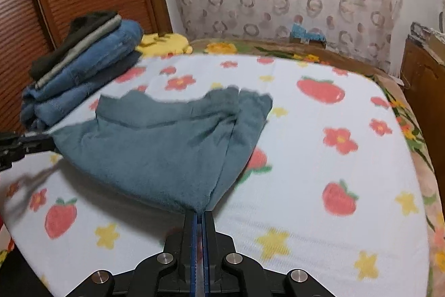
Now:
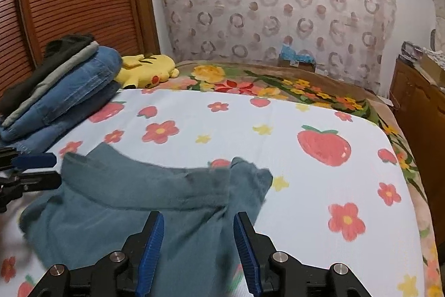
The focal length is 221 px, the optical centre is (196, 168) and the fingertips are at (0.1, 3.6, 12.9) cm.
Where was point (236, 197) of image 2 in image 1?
[243, 111]
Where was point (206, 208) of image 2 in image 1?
[221, 114]
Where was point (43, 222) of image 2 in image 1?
[78, 141]
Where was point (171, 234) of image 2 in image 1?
[194, 133]
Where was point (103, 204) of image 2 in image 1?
[133, 127]
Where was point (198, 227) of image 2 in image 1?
[214, 126]
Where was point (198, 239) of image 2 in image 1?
[215, 134]
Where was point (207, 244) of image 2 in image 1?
[221, 137]
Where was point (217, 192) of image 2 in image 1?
[229, 102]
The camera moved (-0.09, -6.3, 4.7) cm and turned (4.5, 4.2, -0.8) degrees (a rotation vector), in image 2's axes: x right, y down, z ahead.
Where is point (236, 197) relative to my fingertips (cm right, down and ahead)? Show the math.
Match in image 1: (243, 111)
Lens distortion: small
Without the rotation = (243, 111) rotated by (-4.5, -4.2, 0.8) degrees = (226, 130)
Disparity in y = 130 − 197 = -67 px
Pixels from centre = 130 − 168 = -38 px
Depth = (focal length × move down − pixels from centre × move ahead) ÷ disparity = (221 × (-6.3) − (-38) × 4.7) ÷ (-67) = (-1392.3 − (-178.6)) ÷ (-67) = -1213.7 ÷ (-67) = 18.1 cm
Right of the camera ≈ 3.4 cm
Down from the camera ≈ 2.5 cm
Offset = (right, down, depth) − fingertips = (3.4, 2.5, 18.1) − (0.1, 3.6, 12.9) = (3.3, -1.1, 5.2) cm
If I closed now, would that point be between the fingertips? no
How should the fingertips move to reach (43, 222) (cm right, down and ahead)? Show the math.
Match in image 1: (78, 141)
Lens distortion: too large to triangulate
Depth ≈ 17.9 cm
Right of the camera ≈ -15.5 cm
Down from the camera ≈ 5.5 cm
Offset = (right, down, depth) − fingertips = (-15.5, 5.5, 17.9) − (0.1, 3.6, 12.9) = (-15.6, 1.9, 5.0) cm
If I closed now, would that point be between the fingertips? no
